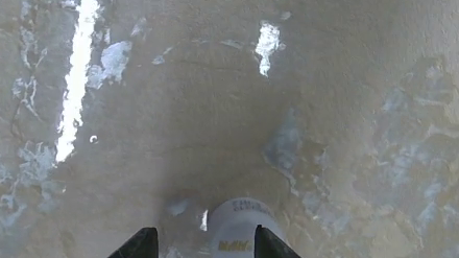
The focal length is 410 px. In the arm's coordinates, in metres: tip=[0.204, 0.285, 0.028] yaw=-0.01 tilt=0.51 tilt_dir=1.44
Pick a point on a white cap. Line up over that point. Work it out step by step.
White cap: at (234, 223)
Going straight down, the gripper lands at: (201, 212)
Error right in the picture ≈ 0.012 m
Error up in the picture ≈ 0.001 m
Picture right, in the arm's axes = (cos(yaw), sin(yaw)) = (cos(-0.01), sin(-0.01)) = (1.000, -0.010)
Picture up, in the arm's axes = (-sin(yaw), cos(yaw)) = (0.010, 1.000)
Move = error right * picture right + error up * picture up = 0.012 * (1.000, -0.010) + 0.001 * (0.010, 1.000) = (0.012, 0.001) m
New position = tip + move = (0.204, 0.285) + (0.012, 0.001) = (0.216, 0.286) m
Length of the move = sqrt(0.012^2 + 0.001^2) = 0.012 m
Lined up to begin with (within 0.02 m)? 0.012 < 0.02, so yes
